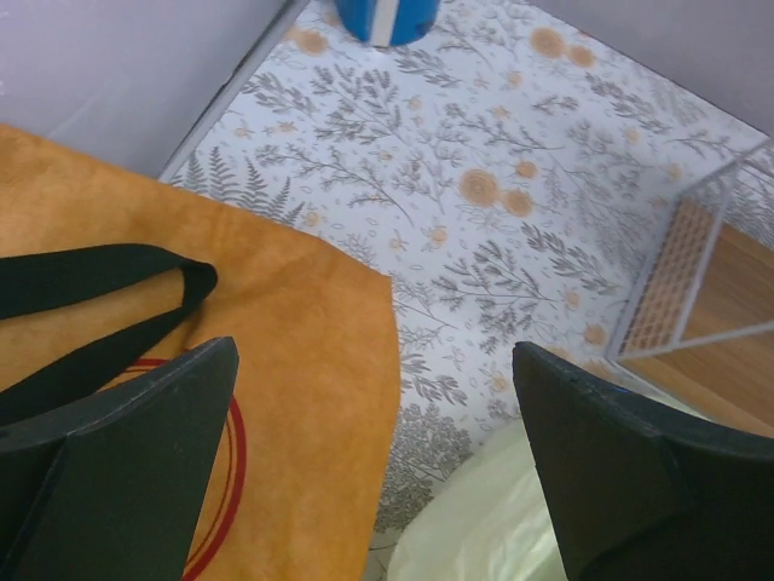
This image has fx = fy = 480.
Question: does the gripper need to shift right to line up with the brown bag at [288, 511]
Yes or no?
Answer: no

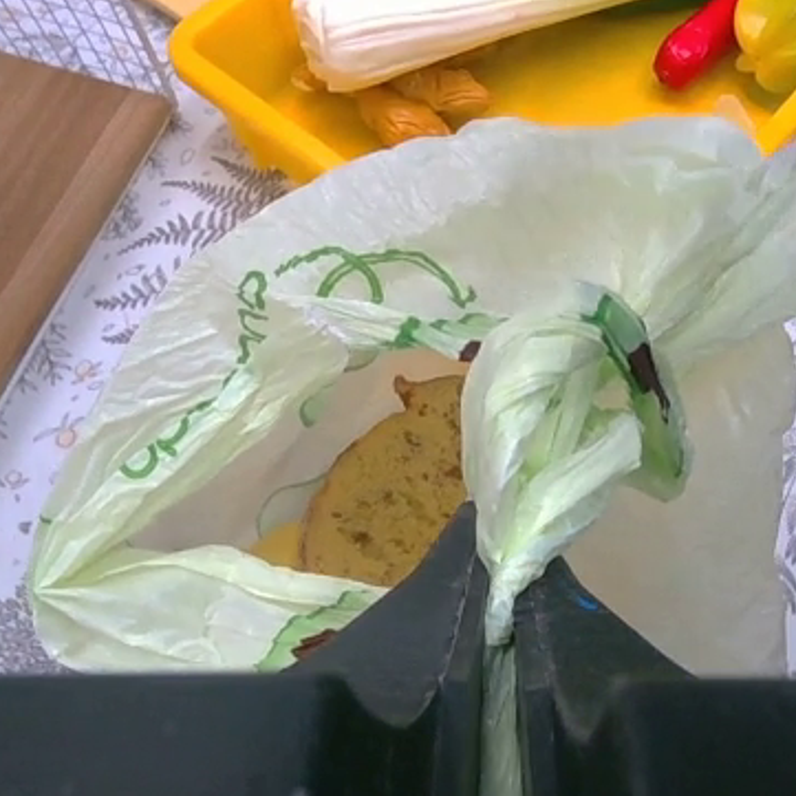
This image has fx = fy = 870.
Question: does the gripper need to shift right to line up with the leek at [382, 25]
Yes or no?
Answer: no

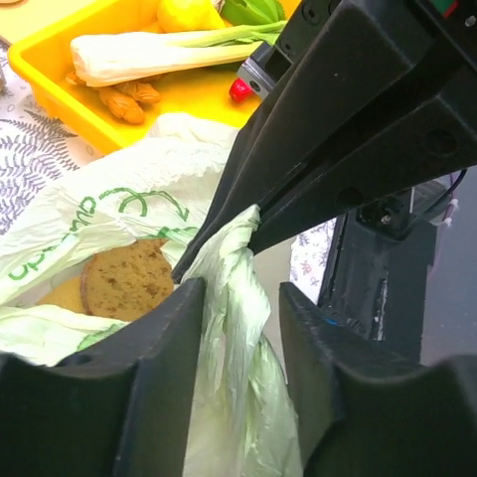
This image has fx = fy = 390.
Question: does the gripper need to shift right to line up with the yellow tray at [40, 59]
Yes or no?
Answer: no

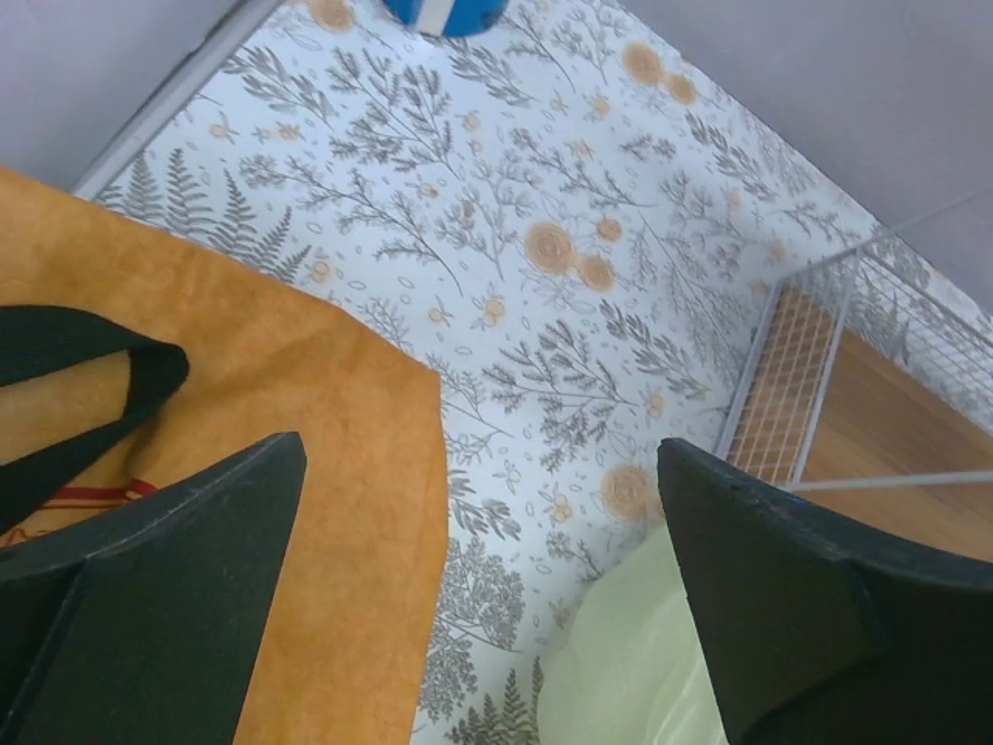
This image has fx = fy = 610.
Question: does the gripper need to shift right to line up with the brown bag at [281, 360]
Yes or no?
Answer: no

